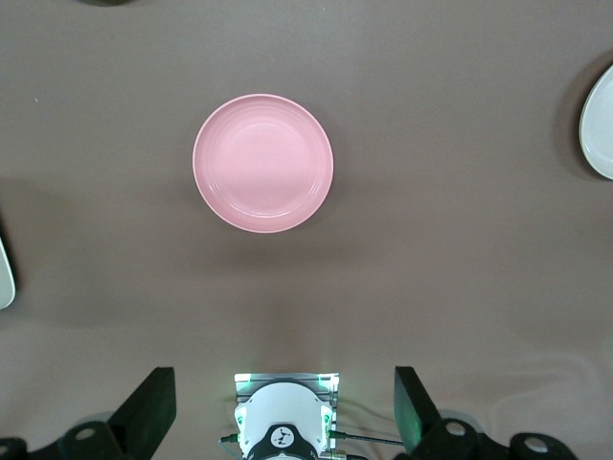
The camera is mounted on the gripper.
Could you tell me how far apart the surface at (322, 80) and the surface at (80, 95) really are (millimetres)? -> 330 millimetres
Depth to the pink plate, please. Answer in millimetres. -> 546 millimetres
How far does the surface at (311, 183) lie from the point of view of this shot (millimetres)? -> 554 millimetres
